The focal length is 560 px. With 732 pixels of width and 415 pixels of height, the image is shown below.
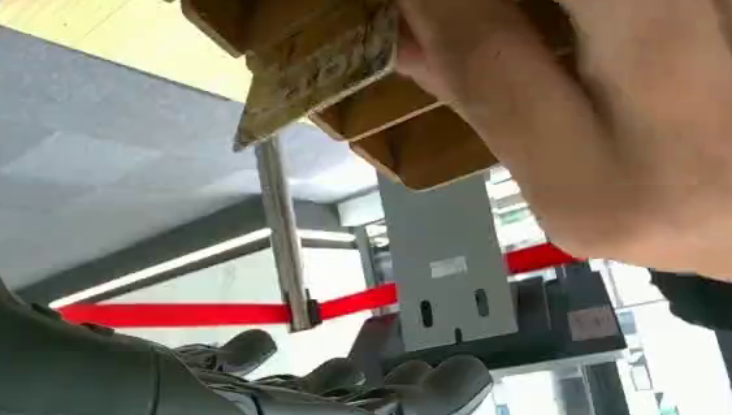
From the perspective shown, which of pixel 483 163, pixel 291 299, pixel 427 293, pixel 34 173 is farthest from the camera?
pixel 34 173

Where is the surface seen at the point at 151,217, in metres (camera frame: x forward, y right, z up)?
(3.355, -1.309, -0.064)

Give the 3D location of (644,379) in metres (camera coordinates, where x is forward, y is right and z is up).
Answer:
(3.372, 1.643, -1.021)

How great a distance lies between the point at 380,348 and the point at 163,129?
5.084 feet

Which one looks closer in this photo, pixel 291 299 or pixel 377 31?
pixel 377 31

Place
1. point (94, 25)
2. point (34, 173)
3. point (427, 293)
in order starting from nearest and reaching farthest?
point (94, 25) < point (427, 293) < point (34, 173)

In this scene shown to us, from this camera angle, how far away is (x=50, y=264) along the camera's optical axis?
3.842m

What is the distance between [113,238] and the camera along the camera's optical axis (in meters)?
3.584

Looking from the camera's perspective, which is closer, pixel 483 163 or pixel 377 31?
pixel 377 31

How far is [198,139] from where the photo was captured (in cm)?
243.8

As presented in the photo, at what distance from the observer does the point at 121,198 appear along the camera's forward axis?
2919 mm

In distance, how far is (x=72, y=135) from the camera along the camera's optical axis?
2.142m

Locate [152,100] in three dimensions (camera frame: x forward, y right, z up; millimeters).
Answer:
(2027, -780, 389)

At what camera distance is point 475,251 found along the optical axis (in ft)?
3.384

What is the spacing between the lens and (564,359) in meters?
0.906

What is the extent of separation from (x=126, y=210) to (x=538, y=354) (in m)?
2.746

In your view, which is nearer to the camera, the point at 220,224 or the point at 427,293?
the point at 427,293

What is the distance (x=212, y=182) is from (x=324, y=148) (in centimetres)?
64.0

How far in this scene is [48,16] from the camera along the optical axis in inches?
11.49

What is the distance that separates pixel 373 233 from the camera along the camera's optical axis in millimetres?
4189

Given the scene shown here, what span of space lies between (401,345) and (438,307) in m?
0.110

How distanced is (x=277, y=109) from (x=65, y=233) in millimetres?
3623

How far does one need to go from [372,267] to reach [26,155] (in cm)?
248.7
